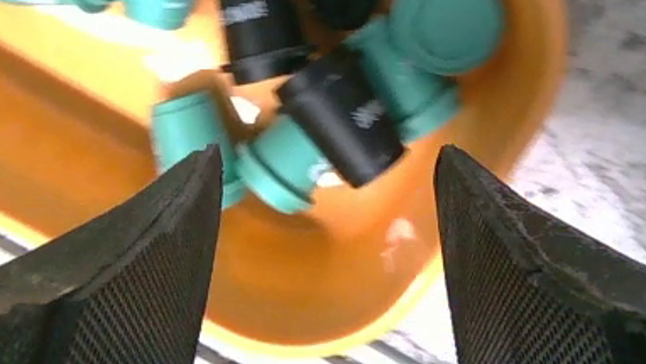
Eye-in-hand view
Q: Lateral offset direction of the shallow orange plastic storage basket at pixel (5, 109) relative to the TCP: left or right? Use a full sentence.
A: Horizontally, the shallow orange plastic storage basket at pixel (5, 109) is offset from the gripper to the left.
Q: please estimate depth for the shallow orange plastic storage basket at pixel (5, 109)
Use a full sentence.
A: In this image, the depth of the shallow orange plastic storage basket at pixel (5, 109) is roughly 25.6 centimetres.
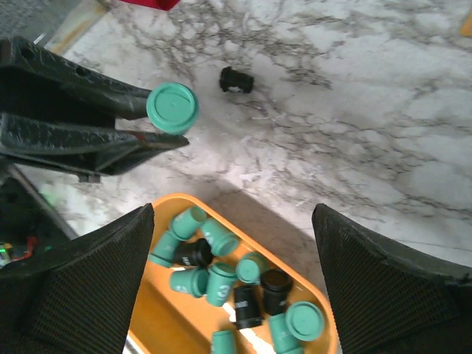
Q: Lateral offset direction of the shallow orange plastic storage basket at pixel (172, 322) relative to the TCP: left or right? Use a full sentence.
A: Horizontally, the shallow orange plastic storage basket at pixel (172, 322) is offset from the gripper to the left.
Q: please estimate depth for the shallow orange plastic storage basket at pixel (172, 322)
Use a full sentence.
A: In this image, the depth of the shallow orange plastic storage basket at pixel (172, 322) is roughly 35.8 centimetres.
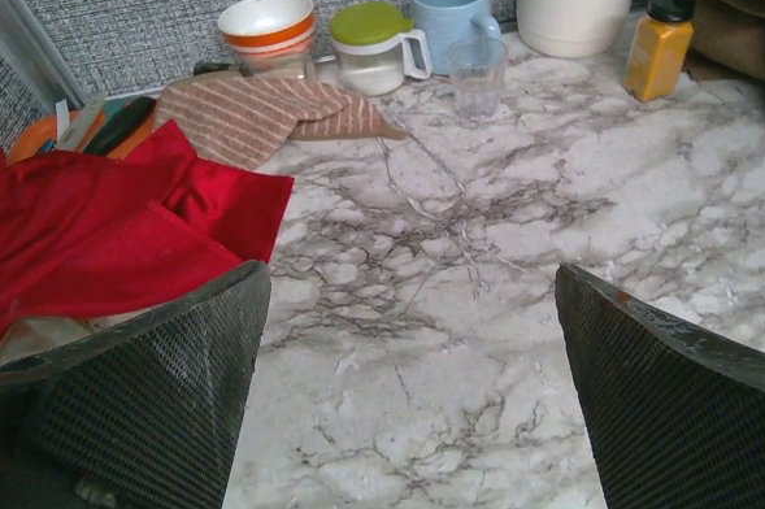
Q: Lateral offset direction of the brown cloth at pixel (235, 117) relative to the TCP: left or right? Use a full sentence.
A: Horizontally, the brown cloth at pixel (235, 117) is offset from the gripper to the left.
Q: please estimate depth for the brown cloth at pixel (235, 117)
Use a full sentence.
A: In this image, the depth of the brown cloth at pixel (235, 117) is roughly 53.1 centimetres.
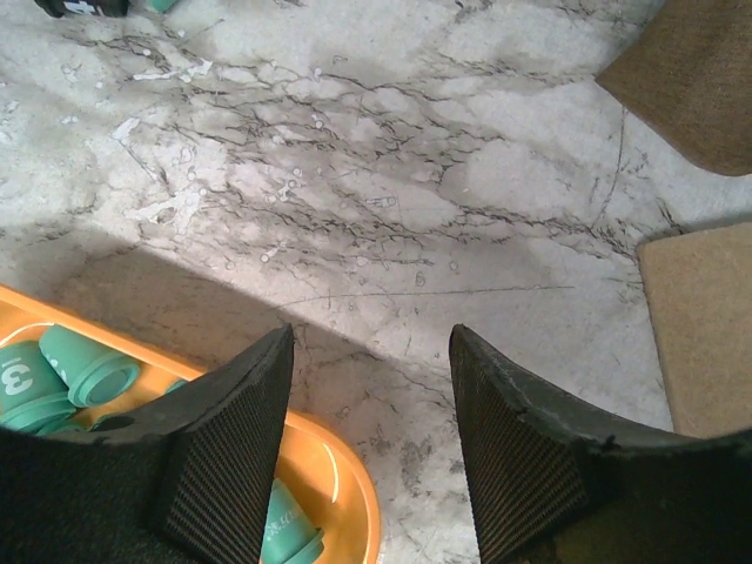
Q: Lateral offset direction of the brown cloth at pixel (683, 79) relative to the TCP: left or right? Use a full sentence.
A: Horizontally, the brown cloth at pixel (683, 79) is offset from the gripper to the right.
Q: please estimate depth for the brown cloth at pixel (683, 79)
Use a full sentence.
A: In this image, the depth of the brown cloth at pixel (683, 79) is roughly 22.6 centimetres.
